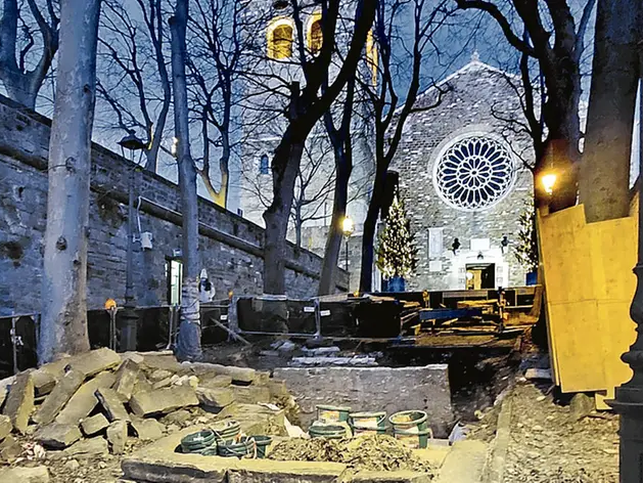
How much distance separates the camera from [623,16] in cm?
581

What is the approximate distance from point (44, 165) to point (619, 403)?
1021 centimetres

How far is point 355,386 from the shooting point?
28.4 feet

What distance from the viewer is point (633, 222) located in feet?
17.7

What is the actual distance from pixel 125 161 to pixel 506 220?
25502 mm

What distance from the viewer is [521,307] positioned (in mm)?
18317

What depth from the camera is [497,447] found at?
4.53 m

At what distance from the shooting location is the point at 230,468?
175 inches

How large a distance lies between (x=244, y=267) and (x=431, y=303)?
6.76 m

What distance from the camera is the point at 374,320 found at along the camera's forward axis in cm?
1322

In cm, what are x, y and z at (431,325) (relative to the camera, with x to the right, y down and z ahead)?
(318, 243, 1671)

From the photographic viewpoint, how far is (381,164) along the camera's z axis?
19.0 m

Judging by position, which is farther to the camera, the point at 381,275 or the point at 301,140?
the point at 381,275

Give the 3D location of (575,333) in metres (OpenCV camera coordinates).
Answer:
(2.41, 0.87, 5.51)

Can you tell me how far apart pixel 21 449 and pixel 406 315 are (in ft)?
36.2

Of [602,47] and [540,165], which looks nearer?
[602,47]

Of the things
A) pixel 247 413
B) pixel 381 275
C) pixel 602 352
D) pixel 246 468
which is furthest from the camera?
pixel 381 275

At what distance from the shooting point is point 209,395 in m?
6.76

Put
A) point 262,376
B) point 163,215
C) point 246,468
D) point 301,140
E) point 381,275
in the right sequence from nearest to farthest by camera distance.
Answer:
1. point 246,468
2. point 262,376
3. point 301,140
4. point 163,215
5. point 381,275

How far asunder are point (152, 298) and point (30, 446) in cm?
923

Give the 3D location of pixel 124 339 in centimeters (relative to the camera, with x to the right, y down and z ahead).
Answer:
(-328, 163, 977)

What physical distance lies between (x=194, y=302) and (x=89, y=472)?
5.39 meters

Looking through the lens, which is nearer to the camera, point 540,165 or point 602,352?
point 602,352
